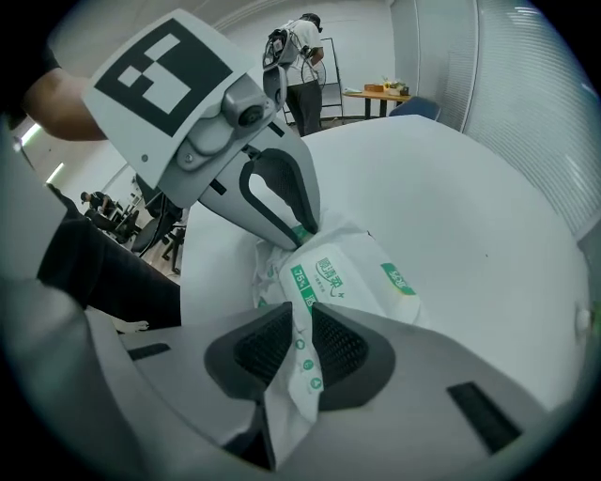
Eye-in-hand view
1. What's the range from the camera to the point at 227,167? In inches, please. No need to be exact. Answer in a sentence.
Relative to the camera, the point at 227,167 sits at a depth of 4 inches.
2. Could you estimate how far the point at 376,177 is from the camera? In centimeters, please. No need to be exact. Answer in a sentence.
The point at 376,177 appears at a camera distance of 24 centimeters.
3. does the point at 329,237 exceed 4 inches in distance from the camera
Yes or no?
yes
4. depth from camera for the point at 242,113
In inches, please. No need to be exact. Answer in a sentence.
The point at 242,113 is at a depth of 3 inches.
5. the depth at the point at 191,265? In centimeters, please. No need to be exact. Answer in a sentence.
The camera sees the point at 191,265 at a depth of 22 centimeters.
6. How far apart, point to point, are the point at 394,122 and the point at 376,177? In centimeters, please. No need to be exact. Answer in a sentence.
From the point at 394,122 to the point at 376,177 it is 41 centimeters.
